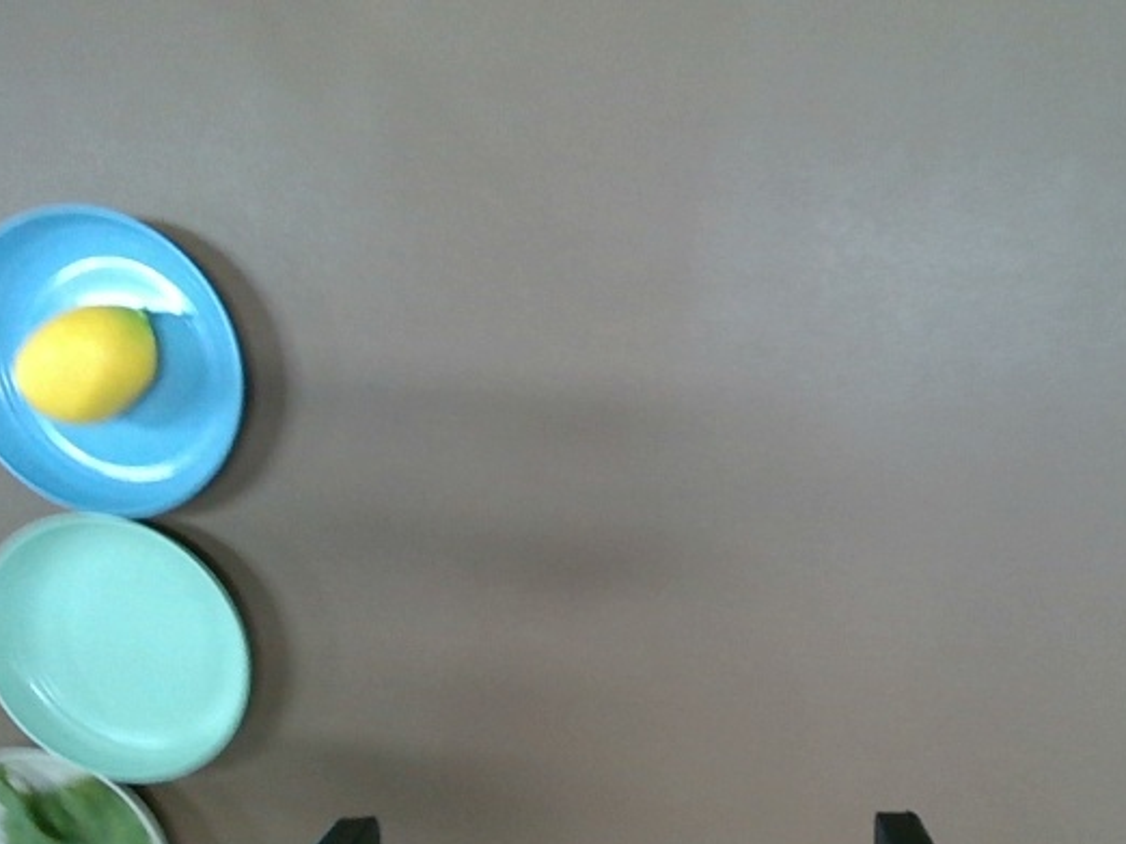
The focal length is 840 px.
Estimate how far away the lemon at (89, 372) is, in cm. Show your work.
Physical size ~ 6.5 cm
Endpoints: (67, 311), (106, 416)
Size in the image = sqrt((106 - 67)**2 + (416 - 311)**2) = 112 px
Distance = focal length * physical size / size in the image = 840 * 6.5 / 112 = 48.8 cm
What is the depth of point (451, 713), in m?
0.592
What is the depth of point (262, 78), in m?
0.510
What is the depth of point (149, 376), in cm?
53.4
